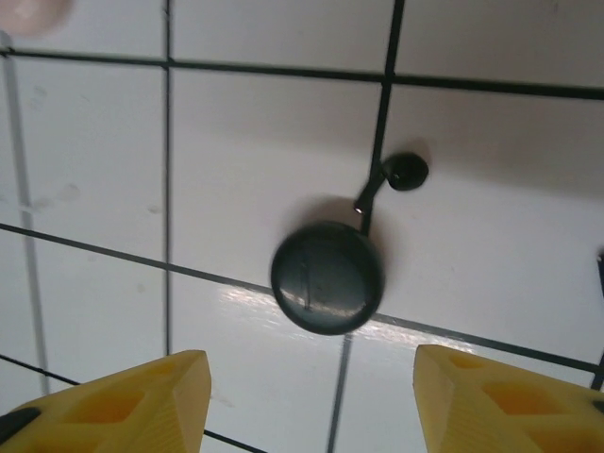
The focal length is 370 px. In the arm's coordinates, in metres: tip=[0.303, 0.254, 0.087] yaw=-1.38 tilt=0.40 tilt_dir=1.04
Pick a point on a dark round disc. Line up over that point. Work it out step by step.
Dark round disc: at (327, 276)
Where the gripper would land: (353, 286)
Offset right in the picture: about -0.011 m
Offset up in the picture: about 0.003 m
Picture right, in the arm's axes = (cos(yaw), sin(yaw)) = (cos(-1.38), sin(-1.38)) = (0.190, -0.982)
Picture up, in the arm's axes = (-sin(yaw), cos(yaw)) = (0.982, 0.190)
Move = offset right * picture right + offset up * picture up = -0.011 * (0.190, -0.982) + 0.003 * (0.982, 0.190) = (0.001, 0.011) m
New position = tip + move = (0.303, 0.254) + (0.001, 0.011) = (0.304, 0.265) m
Distance to move = sqrt(0.001^2 + 0.011^2) = 0.011 m
Lined up already (within 0.02 m)? 0.011 < 0.02, so yes
